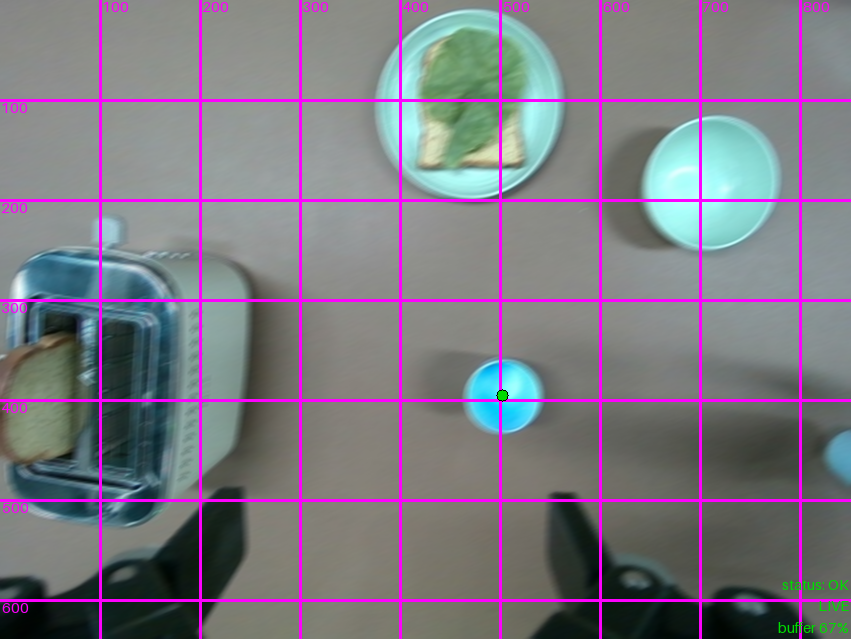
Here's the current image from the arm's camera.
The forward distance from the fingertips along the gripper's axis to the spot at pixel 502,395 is 433 millimetres.
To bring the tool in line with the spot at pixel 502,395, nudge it right.
